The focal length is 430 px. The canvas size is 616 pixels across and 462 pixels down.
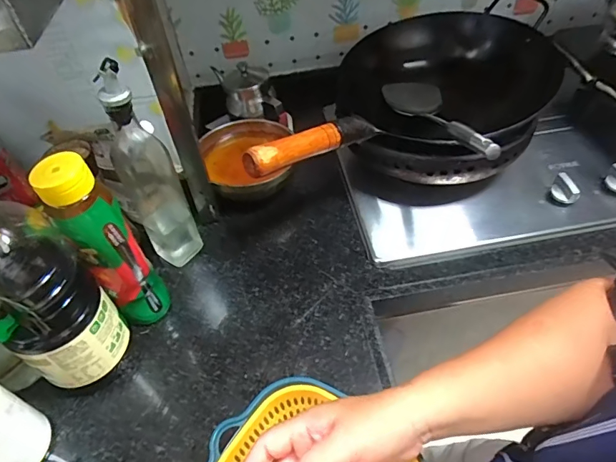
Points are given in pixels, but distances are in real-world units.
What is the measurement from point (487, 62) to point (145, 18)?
20.22 inches

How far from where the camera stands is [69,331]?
1.532ft

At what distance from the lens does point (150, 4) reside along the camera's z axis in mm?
461

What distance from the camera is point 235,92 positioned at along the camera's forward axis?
0.751 m

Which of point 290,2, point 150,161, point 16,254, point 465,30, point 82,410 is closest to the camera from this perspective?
point 16,254

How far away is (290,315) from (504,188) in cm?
38.6

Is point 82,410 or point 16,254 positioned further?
point 82,410

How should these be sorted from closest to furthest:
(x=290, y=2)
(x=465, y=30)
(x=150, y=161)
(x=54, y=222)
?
(x=54, y=222) → (x=150, y=161) → (x=465, y=30) → (x=290, y=2)

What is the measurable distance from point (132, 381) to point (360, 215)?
1.252 feet

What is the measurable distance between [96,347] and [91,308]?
0.044 meters

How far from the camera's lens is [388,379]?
1.657ft

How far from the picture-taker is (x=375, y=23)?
87.0 centimetres

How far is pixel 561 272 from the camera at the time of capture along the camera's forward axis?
1.940ft

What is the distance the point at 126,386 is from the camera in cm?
52.7

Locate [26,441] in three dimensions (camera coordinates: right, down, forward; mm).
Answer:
(-301, 225, 463)

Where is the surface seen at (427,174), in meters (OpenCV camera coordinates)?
(0.169, -0.080, 0.616)

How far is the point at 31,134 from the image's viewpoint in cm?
64.5

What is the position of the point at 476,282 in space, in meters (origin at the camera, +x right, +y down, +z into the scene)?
(0.229, 0.070, 0.593)

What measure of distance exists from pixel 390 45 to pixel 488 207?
306mm

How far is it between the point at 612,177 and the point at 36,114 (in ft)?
2.819

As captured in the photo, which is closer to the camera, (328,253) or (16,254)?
(16,254)

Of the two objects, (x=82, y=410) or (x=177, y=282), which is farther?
(x=177, y=282)

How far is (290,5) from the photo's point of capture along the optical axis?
0.821 metres
